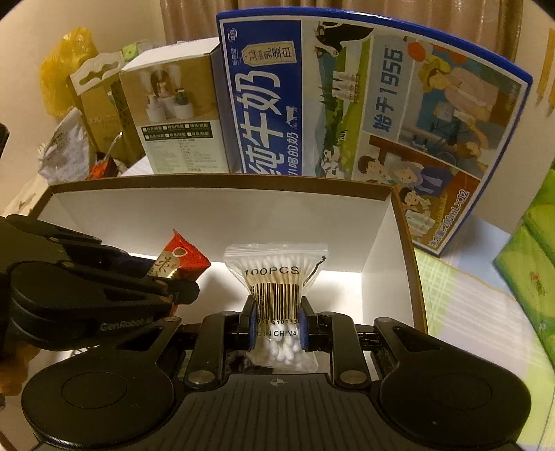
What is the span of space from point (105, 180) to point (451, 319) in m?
0.359

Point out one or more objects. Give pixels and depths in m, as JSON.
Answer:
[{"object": "sachet", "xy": [184, 257], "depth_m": 0.183}, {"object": "swab bag", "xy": [278, 278], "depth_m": 0.134}]

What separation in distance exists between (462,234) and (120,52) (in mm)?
1524

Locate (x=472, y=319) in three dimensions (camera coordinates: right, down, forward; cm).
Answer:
(21.0, 8.6, 21.1)

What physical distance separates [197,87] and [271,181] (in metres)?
0.176

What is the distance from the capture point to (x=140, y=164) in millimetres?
392

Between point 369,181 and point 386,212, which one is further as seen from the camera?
point 369,181

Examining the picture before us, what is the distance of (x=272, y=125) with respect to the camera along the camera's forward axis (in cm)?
25.6

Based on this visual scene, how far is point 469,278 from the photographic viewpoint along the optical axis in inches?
9.50

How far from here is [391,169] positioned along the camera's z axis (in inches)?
8.67

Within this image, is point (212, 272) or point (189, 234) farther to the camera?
point (212, 272)

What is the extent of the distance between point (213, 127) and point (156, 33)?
5.330 ft

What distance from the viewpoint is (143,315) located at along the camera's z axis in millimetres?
108

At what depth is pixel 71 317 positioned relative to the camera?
7.3 centimetres

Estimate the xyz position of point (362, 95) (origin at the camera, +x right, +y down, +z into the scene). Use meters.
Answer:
(0.069, -0.119, 0.182)

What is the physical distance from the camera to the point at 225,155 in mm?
331

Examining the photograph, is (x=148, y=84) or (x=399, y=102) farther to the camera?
(x=148, y=84)

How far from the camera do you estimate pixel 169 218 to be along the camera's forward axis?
0.218 meters
